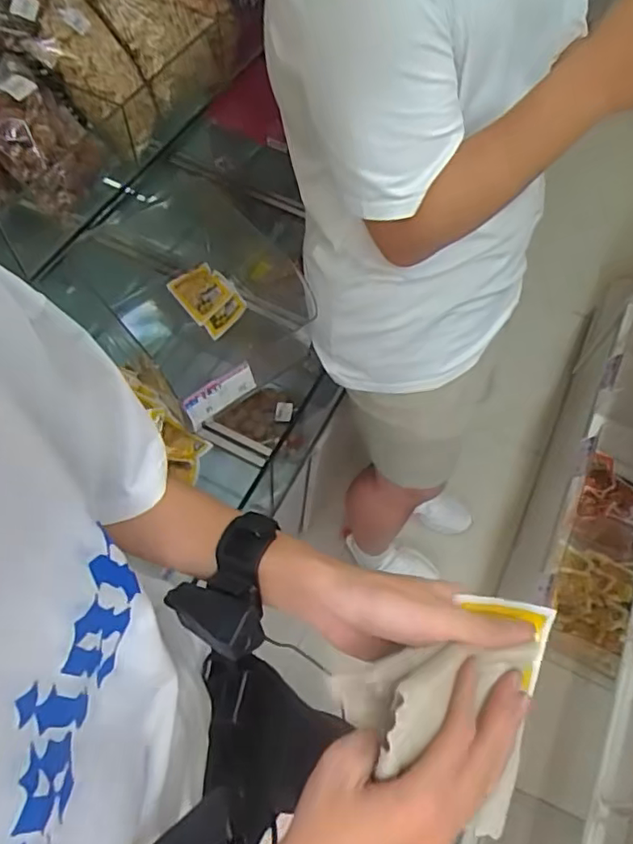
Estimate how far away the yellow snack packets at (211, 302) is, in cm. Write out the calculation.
Endpoints: (179, 275), (228, 330)
Physical span ≈ 12.4 cm
Span in pixels = √((228 - 179)² + (330 - 275)²) = 74 px
Focal length ≈ 600 px
Distance = focal length · physical span / span in pixels = 600 · 12.4 / 74 = 100.5 cm
